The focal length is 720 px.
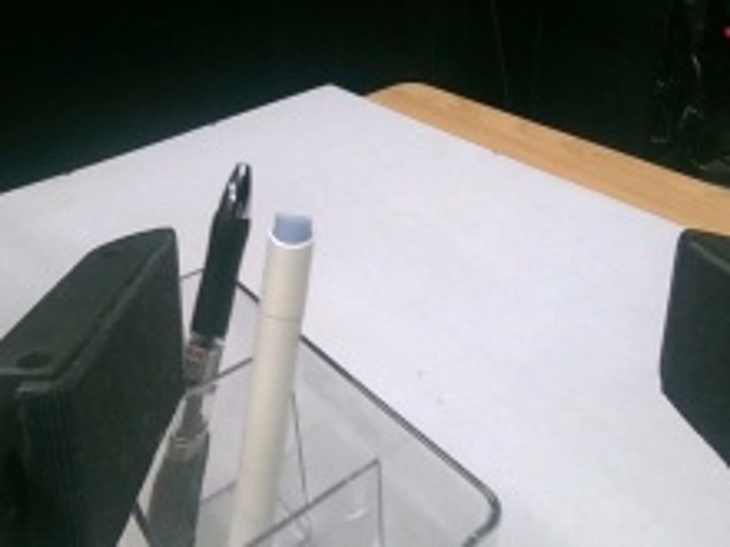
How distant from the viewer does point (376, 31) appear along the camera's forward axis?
131.7 centimetres

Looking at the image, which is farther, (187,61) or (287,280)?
(187,61)

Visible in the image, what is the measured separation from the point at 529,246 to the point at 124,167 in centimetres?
30.0

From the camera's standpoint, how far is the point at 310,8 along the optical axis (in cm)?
118.2

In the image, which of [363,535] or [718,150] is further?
[718,150]

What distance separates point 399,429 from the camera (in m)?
0.18

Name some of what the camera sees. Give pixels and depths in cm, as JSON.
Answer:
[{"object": "holder", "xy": [389, 528], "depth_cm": 20.0}]

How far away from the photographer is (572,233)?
17.07 inches

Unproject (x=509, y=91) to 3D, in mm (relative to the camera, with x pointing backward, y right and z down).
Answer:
(-1607, 323, -411)

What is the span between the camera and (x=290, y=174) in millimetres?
509

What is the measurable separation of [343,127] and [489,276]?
22.6 cm

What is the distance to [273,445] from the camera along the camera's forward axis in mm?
208

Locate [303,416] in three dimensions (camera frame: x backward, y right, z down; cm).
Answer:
(-21.8, -1.9, 4.2)

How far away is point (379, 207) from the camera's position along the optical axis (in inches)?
18.40

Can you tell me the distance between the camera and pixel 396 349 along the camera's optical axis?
35.2 centimetres

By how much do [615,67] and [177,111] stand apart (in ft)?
3.31

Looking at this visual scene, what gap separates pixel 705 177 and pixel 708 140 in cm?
12.5

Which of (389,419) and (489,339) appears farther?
(489,339)
